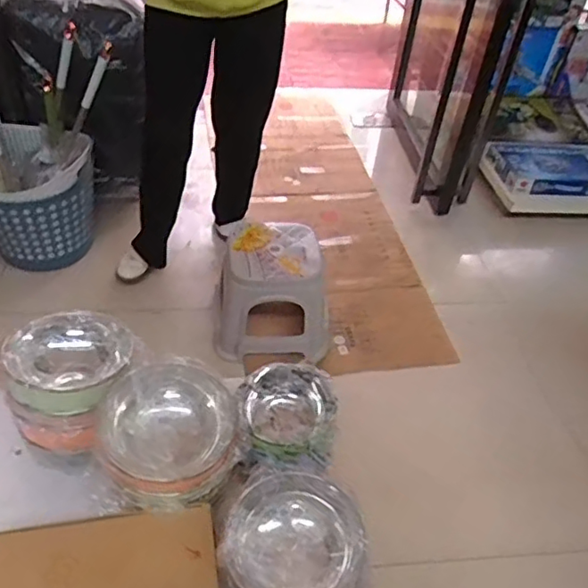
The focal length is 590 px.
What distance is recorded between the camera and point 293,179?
2471 millimetres

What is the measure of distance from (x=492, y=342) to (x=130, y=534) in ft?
4.850

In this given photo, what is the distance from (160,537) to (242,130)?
1.398 meters

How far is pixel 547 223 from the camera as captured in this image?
2313 millimetres

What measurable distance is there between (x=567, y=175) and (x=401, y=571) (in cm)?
165.1

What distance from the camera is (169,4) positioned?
4.849 ft

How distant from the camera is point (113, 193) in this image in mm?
2033

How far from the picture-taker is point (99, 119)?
6.106 feet

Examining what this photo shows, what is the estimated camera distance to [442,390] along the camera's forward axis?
169.9 centimetres

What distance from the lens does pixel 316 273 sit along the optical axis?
1.597 metres

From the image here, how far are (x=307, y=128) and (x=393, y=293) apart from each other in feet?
3.865

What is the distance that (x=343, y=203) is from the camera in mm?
2280

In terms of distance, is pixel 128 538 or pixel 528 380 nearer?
pixel 128 538

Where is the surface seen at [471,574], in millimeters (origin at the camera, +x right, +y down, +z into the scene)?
(382, 604, 1277)

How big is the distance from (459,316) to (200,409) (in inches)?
52.11

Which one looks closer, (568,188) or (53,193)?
(53,193)

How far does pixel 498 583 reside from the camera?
4.159ft

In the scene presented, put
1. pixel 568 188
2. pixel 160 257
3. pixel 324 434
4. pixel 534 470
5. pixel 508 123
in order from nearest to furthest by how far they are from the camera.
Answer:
pixel 324 434
pixel 534 470
pixel 160 257
pixel 568 188
pixel 508 123

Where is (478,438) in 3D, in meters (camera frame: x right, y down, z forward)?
(0.505, 0.396, 1.625)

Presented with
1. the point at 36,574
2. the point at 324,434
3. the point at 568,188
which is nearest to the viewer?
the point at 36,574

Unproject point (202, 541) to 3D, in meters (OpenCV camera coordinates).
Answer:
(-0.106, 0.284, 0.671)

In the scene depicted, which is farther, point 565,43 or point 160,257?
point 565,43

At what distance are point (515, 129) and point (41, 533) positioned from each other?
2.419 metres
